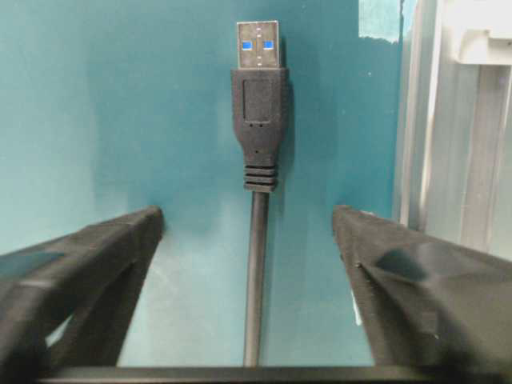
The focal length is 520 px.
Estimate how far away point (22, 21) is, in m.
0.15
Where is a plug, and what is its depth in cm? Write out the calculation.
Position in the image: (260, 80)
Opposite edges: (259, 22), (259, 191)
Span in pixels = 191 - 22 = 169 px
Physical span ≈ 4.8 cm
Depth = focal length × physical span / span in pixels = 520 × 4.8 / 169 = 14.8 cm
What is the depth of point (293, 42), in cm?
14.7
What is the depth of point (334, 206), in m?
0.17
